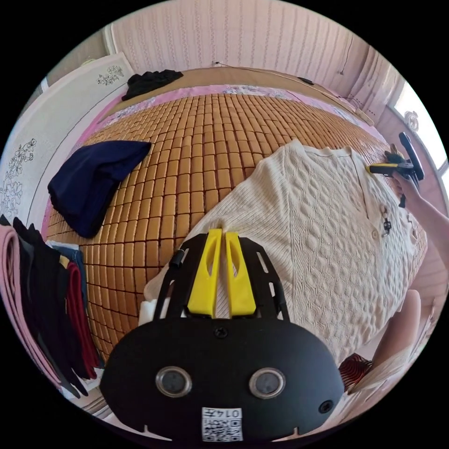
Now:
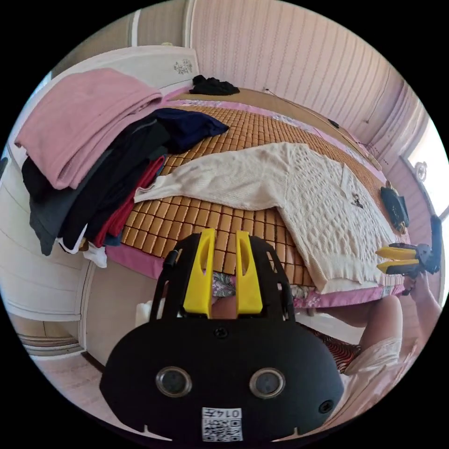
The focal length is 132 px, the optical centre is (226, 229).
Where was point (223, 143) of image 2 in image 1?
[145, 180]
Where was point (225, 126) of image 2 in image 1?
[143, 146]
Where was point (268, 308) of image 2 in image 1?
on the gripper
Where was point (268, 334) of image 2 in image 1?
on the gripper
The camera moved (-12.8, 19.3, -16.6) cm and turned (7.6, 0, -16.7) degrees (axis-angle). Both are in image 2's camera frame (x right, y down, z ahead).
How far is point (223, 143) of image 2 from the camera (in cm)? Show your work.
Same point in image 1: (145, 180)
Lens distortion: too large to triangulate
Depth ~ 41.6 cm
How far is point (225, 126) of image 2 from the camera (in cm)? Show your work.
Same point in image 1: (143, 146)
Lens distortion: too large to triangulate
Depth ~ 42.3 cm
